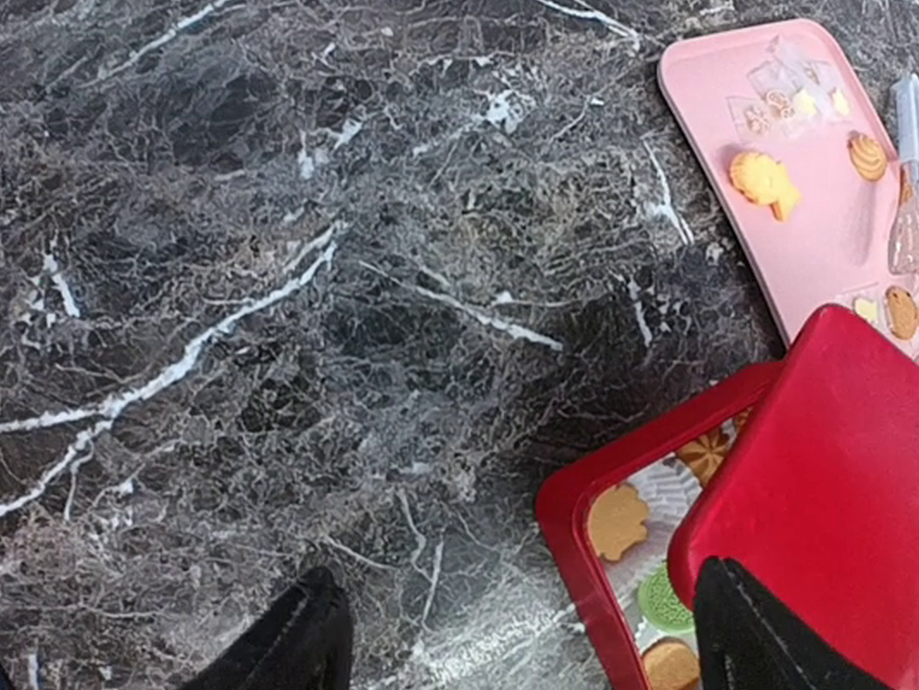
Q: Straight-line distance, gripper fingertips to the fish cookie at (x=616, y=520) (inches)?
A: From the end effector fingertips to the fish cookie at (x=616, y=520) it is 8.5in.
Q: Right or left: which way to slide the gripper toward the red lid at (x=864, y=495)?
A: The side of the gripper that the red lid at (x=864, y=495) is on is the right.
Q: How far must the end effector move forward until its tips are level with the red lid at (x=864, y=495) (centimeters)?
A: The forward distance from the fingertips along the approach axis to the red lid at (x=864, y=495) is 9.0cm.
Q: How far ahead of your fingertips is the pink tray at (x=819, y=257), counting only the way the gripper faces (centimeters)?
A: Moving straight along its axis, the tool tip reaches the level of the pink tray at (x=819, y=257) after 30.1cm.
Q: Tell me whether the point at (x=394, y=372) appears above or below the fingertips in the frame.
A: In the frame, the point at (x=394, y=372) is above the fingertips.
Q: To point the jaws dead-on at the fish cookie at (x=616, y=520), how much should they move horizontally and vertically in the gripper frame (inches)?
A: The in-plane displacement from the gripper axis to the fish cookie at (x=616, y=520) amounts to 2.0in to the right and 5.7in down.
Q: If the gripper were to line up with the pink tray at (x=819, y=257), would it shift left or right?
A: From the hand's current position, the pink tray at (x=819, y=257) is to the right.
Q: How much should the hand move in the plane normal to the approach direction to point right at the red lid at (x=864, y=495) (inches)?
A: To center the red lid at (x=864, y=495) on the tool axis, the gripper moves 5.7in to the right and 3.1in down.
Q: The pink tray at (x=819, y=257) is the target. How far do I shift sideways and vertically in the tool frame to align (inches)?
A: The sideways and vertical offset from the gripper's axis to the pink tray at (x=819, y=257) is 8.6in to the right and 2.2in down.
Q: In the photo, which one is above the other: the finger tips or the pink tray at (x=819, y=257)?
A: The pink tray at (x=819, y=257) appears above the finger tips in the photo.
